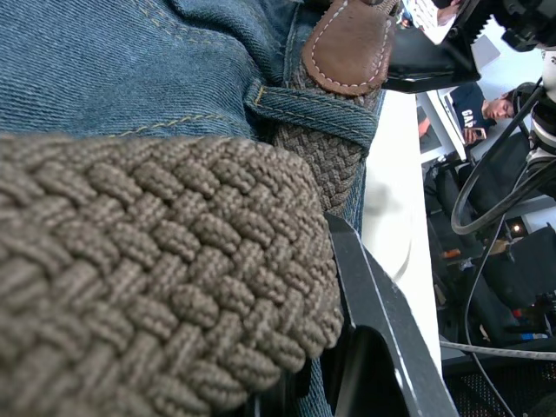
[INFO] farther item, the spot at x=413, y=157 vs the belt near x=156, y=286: The spot at x=413, y=157
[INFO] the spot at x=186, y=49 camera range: 0.108m
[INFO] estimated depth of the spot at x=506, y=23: 0.155m
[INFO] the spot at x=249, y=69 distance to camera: 0.118m
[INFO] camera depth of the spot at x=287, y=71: 0.125m
